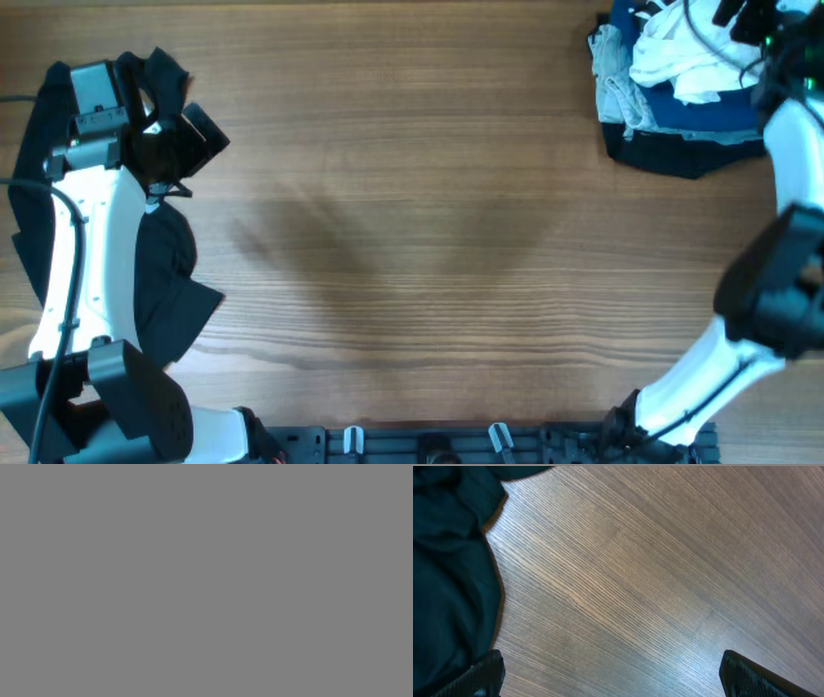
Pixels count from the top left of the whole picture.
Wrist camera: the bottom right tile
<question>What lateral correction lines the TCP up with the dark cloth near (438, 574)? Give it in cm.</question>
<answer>left 14.9cm</answer>
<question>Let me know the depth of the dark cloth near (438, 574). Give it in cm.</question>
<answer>18.9cm</answer>
